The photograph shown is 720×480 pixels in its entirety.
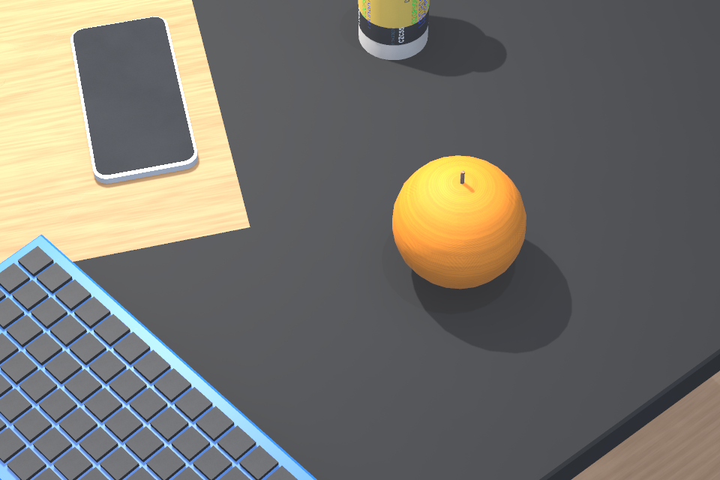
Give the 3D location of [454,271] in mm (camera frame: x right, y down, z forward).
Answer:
(58, 20, 916)

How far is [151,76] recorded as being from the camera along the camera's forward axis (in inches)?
41.94

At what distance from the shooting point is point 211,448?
2.854ft

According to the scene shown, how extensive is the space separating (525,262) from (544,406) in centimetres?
11.0

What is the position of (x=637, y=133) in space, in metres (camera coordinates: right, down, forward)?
(0.193, -0.074, 1.041)

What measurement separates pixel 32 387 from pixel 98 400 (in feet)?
0.137

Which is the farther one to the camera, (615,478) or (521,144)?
(615,478)

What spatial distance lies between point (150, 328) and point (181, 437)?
95 mm

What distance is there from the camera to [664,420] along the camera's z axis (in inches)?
65.98

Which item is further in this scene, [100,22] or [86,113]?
[100,22]

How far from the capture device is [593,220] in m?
0.994

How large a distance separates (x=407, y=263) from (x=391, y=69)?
197 mm

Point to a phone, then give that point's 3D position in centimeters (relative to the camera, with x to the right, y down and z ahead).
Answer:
(133, 100), at (-15.9, -9.8, 105.1)

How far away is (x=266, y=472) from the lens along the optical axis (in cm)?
86.1

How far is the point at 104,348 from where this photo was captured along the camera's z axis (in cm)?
91.3

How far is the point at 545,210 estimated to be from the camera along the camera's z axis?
0.999 metres

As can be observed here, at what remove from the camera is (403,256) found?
0.936 meters

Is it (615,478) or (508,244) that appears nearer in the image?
(508,244)
